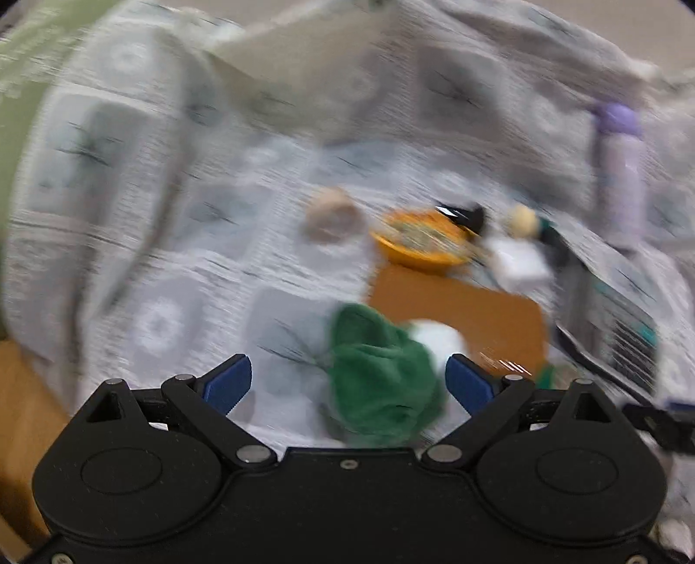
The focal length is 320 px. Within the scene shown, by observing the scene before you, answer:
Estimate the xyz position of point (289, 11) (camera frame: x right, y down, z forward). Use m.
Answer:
(-0.068, -0.298, 0.257)

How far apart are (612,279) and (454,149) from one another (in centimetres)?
25.5

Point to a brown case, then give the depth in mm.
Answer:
(459, 313), 229 mm

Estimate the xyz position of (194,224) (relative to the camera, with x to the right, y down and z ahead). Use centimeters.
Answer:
(-15.6, -5.9, 29.3)

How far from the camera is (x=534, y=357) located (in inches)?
8.19

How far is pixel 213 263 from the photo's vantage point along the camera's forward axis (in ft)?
0.85

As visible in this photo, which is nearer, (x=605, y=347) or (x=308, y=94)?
(x=605, y=347)

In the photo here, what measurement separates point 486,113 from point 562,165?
0.403ft

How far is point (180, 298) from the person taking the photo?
23.4 cm

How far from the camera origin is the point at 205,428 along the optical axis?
6.6 centimetres

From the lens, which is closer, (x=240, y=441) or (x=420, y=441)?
(x=240, y=441)

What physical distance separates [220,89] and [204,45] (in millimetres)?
68

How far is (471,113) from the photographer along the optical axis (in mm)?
321

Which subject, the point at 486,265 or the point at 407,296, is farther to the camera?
the point at 486,265

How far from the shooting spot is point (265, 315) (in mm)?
236

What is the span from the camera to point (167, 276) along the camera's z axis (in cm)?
24.5

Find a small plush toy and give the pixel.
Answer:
[382, 372]

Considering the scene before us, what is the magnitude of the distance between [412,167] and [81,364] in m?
0.42

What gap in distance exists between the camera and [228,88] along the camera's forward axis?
12.96 inches
